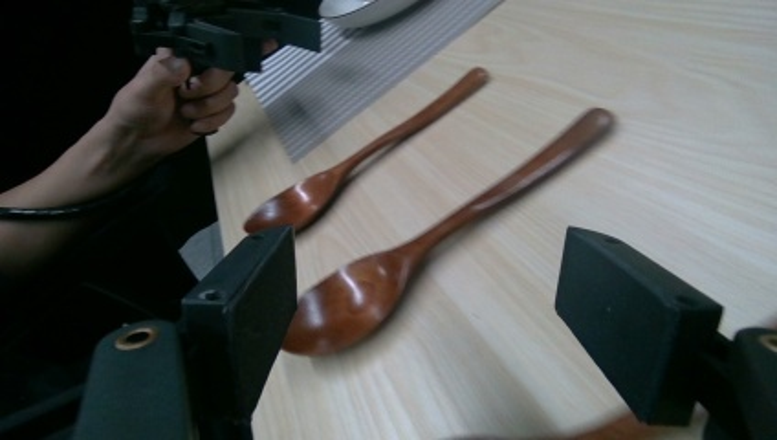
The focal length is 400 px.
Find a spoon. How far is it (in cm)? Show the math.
Position in the image: (343, 307)
Edges: (286, 351), (607, 111)
Size in the image = √((607 − 286)² + (351 − 111)²) = 401 px
True size ≈ 18.2 cm
Distance from the camera = focal length × true size / size in the image = 400 × 18.2 / 401 = 18.2 cm
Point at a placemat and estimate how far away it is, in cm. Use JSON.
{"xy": [314, 87], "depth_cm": 40.2}
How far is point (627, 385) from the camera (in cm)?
7.5
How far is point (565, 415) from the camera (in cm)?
12.3
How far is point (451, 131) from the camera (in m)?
0.244
